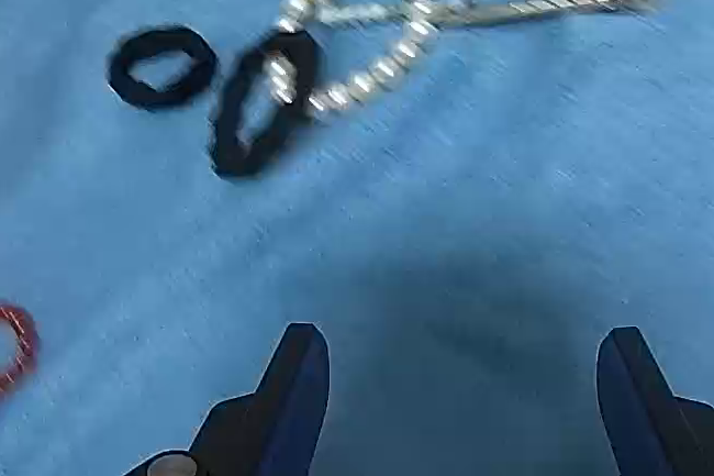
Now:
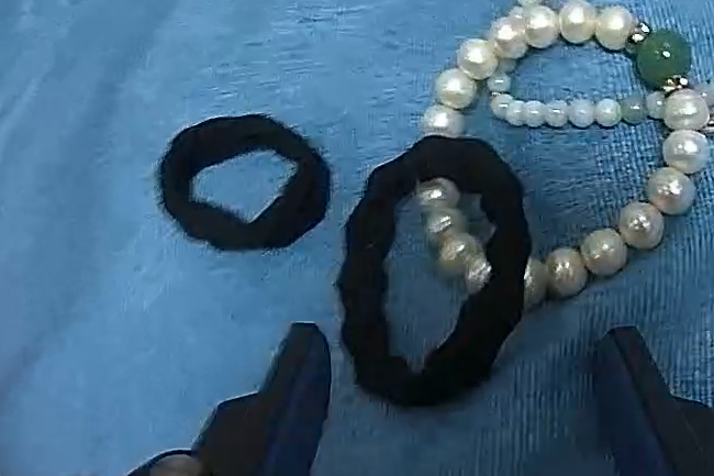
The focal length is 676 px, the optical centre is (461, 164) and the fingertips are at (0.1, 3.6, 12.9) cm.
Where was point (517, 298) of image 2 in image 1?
[305, 110]
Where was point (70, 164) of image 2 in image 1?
[40, 73]
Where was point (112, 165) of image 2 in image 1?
[72, 67]
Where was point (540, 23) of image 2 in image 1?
out of view
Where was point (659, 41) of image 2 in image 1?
out of view
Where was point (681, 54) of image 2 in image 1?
out of view
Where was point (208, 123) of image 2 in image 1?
[145, 35]
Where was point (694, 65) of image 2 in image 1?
out of view
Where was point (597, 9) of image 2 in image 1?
out of view
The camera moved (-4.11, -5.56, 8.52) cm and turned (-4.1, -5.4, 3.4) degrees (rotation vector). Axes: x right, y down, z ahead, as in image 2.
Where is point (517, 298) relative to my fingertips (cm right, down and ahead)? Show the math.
Match in image 1: (305, 110)
Lens distortion: small
Without the rotation = (305, 110) rotated by (4.1, 5.4, -3.4) degrees = (366, 70)
Shift in y = 70 - 298 = -228 px
Pixels from centre = 70 - 164 = -94 px
Depth = (focal length · move down - pixels from centre · move ahead) / shift = (676 · (-5.56) - (-94) · 8.52) / (-228) = (-3758.56 - (-800.88)) / (-228) = -2957.68 / (-228) = 13.0 cm
Right of the camera = (x - centre x) · depth / focal length = (517 - 461) · 13.0 / 676 = 1.1 cm
Down from the camera = (y - centre y) · depth / focal length = (298 - 164) · 13.0 / 676 = 2.6 cm
Offset = (right, down, depth) - fingertips = (1.1, 2.6, 13.0) - (0.1, 3.6, 12.9) = (1.0, -1.0, 0.1) cm
Between the fingers? yes
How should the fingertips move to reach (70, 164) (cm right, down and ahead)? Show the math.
Match in image 1: (40, 73)
Lens distortion: too large to triangulate
Depth by eye ≈ 22.2 cm
Right of the camera ≈ -14.6 cm
Down from the camera ≈ 0.0 cm
Offset = (right, down, depth) - fingertips = (-14.6, 0.0, 22.2) - (0.1, 3.6, 12.9) = (-14.7, -3.6, 9.3) cm
Between the fingers? no
